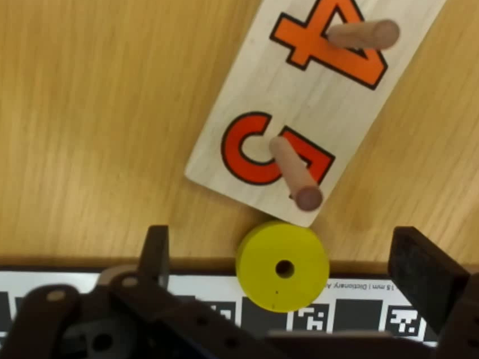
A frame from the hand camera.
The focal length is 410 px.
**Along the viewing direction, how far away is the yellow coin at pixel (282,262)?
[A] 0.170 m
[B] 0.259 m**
[A] 0.170 m

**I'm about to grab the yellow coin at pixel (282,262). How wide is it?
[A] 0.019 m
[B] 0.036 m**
[B] 0.036 m

